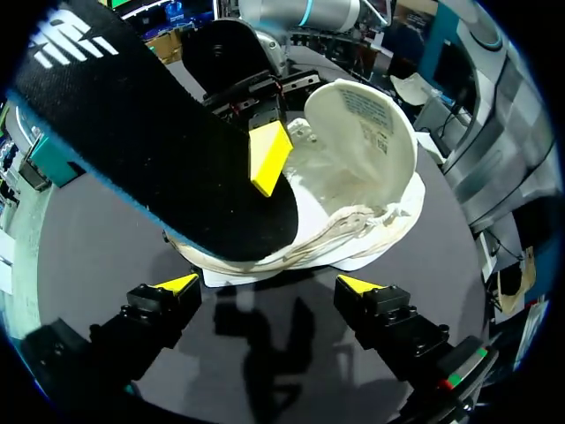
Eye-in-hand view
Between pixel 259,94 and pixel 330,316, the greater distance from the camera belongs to pixel 330,316.
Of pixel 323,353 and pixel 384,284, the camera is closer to pixel 323,353.
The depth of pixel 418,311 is 16.4 cm.
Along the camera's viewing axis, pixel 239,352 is 14.8 cm out.
